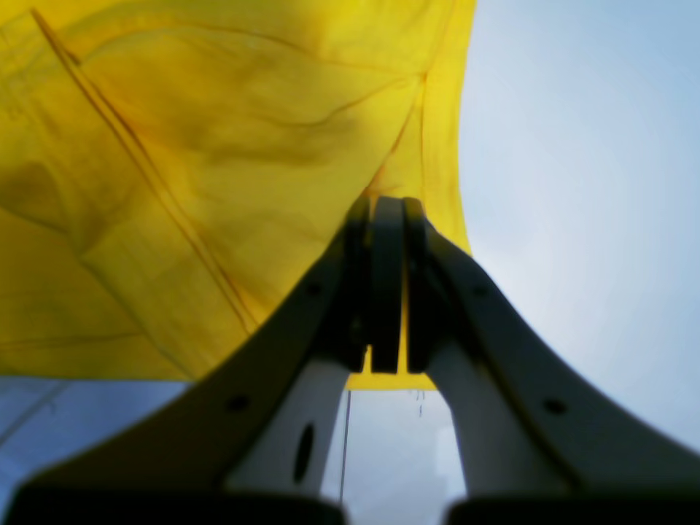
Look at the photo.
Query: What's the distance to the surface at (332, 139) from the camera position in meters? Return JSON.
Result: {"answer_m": 0.151}
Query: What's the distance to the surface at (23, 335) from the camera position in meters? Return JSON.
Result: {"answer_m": 0.176}
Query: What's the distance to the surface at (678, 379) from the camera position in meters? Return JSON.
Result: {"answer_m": 0.181}
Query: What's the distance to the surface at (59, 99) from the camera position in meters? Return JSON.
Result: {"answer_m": 0.153}
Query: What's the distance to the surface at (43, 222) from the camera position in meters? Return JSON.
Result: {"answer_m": 0.166}
